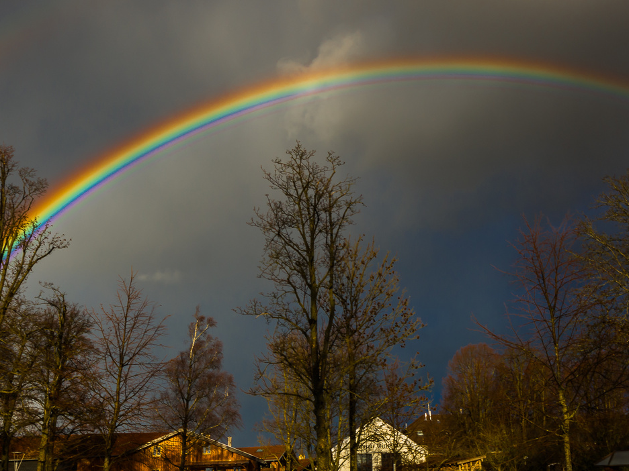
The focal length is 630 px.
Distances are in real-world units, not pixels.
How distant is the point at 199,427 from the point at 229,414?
169 inches

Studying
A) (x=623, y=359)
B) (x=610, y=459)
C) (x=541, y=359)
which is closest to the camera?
(x=610, y=459)

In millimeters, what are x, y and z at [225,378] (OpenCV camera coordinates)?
(-7130, 11753, 51419)

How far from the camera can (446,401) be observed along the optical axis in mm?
56959

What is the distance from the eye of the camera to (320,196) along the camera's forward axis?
25.0 metres

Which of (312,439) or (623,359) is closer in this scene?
(623,359)

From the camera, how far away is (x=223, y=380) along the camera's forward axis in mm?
50924

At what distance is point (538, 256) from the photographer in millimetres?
17340

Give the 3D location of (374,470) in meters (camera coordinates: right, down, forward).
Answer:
(5.27, 20.31, 53.24)

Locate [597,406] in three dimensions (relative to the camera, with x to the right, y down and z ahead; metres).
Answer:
(9.29, 5.63, 19.83)

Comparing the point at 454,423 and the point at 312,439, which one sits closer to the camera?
the point at 312,439

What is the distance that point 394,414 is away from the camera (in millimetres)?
25054

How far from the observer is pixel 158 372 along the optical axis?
28.2m

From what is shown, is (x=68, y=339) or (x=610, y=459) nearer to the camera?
(x=610, y=459)

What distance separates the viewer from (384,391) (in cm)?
2999

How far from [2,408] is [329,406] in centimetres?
1889

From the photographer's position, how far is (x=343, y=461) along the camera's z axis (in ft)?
118

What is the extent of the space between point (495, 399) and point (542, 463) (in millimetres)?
12860

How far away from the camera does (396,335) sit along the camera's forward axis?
23.7 meters

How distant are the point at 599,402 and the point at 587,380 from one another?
9.38 feet

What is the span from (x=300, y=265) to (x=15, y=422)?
19.4 m

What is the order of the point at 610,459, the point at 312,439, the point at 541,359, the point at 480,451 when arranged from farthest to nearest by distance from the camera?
1. the point at 480,451
2. the point at 312,439
3. the point at 541,359
4. the point at 610,459

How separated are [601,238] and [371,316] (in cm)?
945
